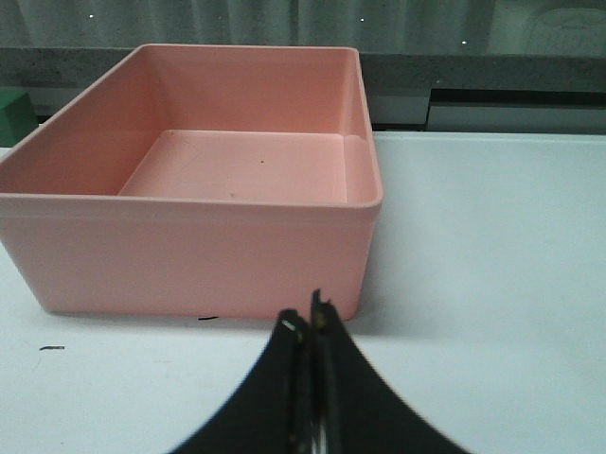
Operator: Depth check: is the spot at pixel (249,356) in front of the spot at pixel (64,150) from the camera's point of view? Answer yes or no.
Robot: Yes
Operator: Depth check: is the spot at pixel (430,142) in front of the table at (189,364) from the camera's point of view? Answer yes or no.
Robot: No
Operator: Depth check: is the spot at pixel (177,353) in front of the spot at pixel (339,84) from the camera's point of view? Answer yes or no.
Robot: Yes
